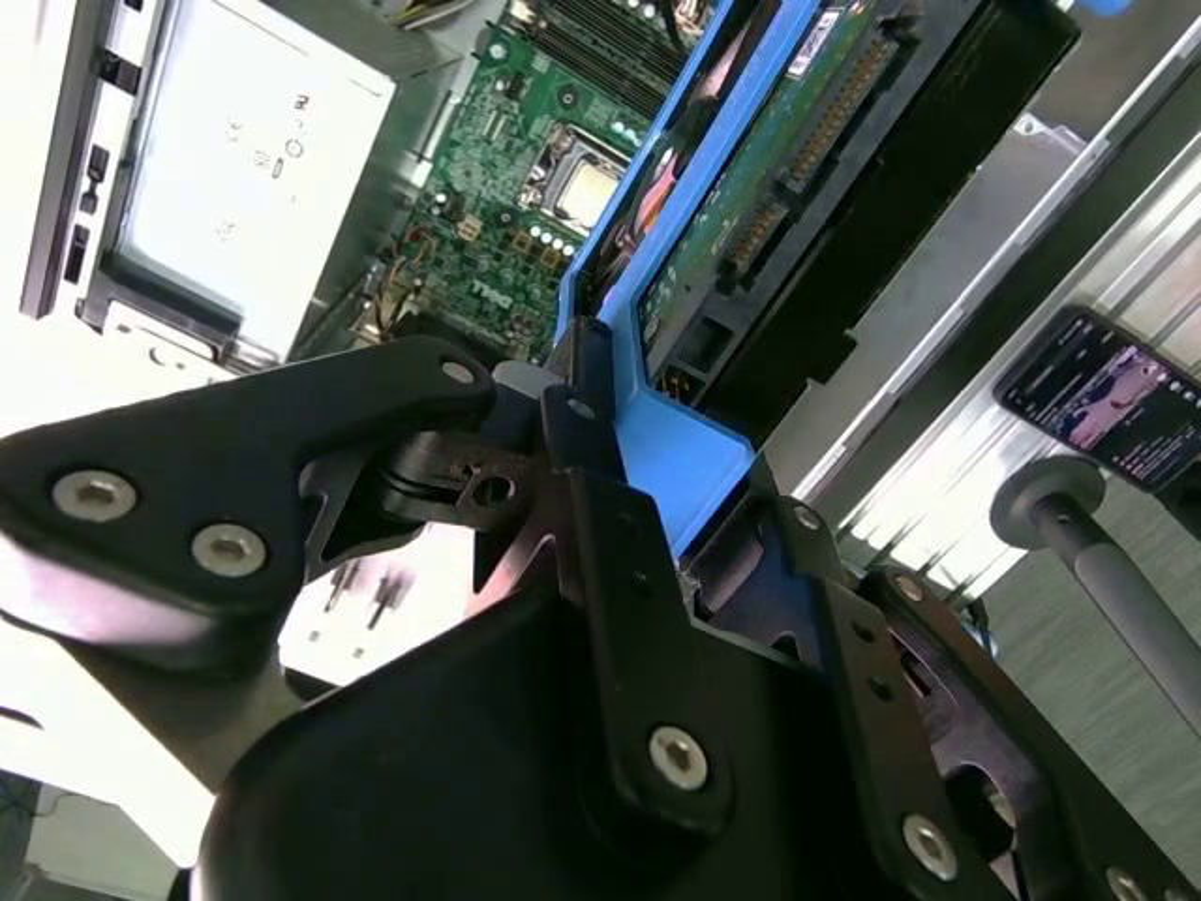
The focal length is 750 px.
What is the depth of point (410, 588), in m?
0.596
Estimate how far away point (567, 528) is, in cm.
9.0
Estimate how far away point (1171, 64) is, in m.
0.257
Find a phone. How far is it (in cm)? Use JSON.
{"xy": [1091, 385], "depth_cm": 49.0}
